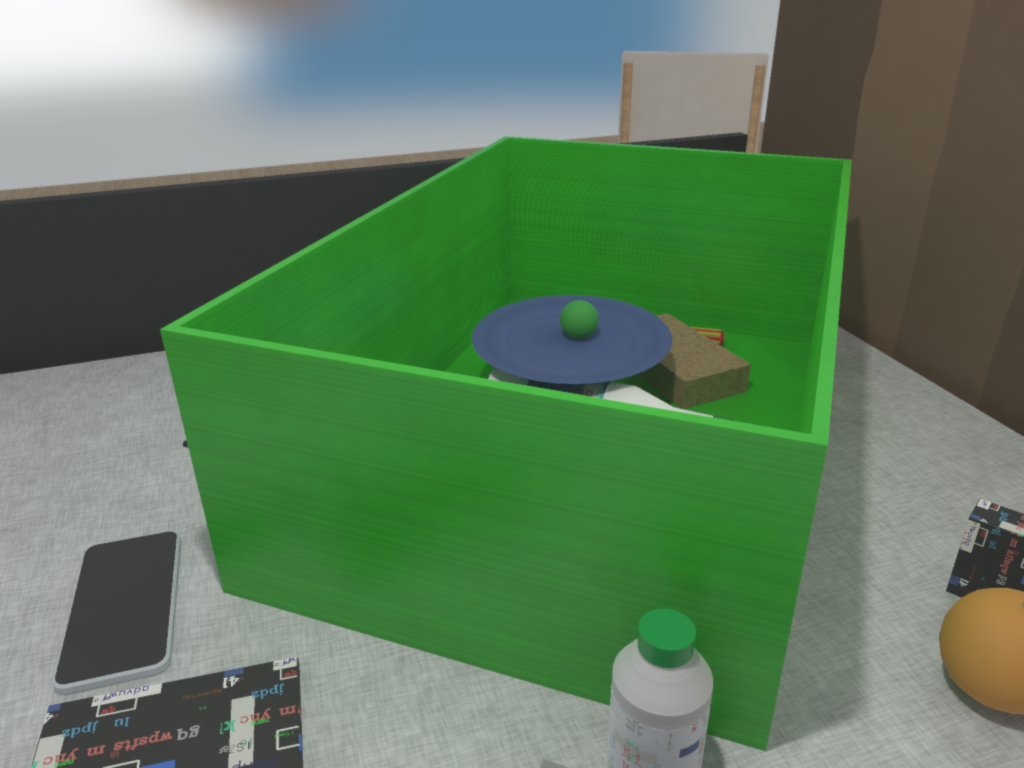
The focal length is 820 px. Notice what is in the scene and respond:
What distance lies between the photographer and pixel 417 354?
0.859 meters

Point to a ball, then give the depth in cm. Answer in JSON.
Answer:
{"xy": [579, 319], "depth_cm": 82.6}

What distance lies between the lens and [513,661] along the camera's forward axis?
1.780ft

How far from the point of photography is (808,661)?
1.833ft

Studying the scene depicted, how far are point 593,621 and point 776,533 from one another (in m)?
0.133

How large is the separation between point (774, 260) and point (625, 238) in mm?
177

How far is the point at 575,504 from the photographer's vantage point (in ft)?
1.522

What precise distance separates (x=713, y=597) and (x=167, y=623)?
1.260 ft

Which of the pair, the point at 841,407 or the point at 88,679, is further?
the point at 841,407

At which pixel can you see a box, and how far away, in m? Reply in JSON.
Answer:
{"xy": [696, 368], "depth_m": 0.858}

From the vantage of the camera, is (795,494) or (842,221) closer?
(795,494)

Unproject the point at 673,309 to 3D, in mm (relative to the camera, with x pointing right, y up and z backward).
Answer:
(202, 93, -1026)

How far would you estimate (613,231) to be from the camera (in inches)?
39.70

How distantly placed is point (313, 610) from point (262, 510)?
0.087 m

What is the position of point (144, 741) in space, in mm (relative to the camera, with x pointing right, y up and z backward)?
(-223, -217, -499)

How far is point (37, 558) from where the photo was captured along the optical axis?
66.3 cm

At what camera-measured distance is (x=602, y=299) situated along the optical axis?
2.995 ft

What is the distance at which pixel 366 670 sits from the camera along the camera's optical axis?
0.557 metres

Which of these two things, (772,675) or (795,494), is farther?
(772,675)
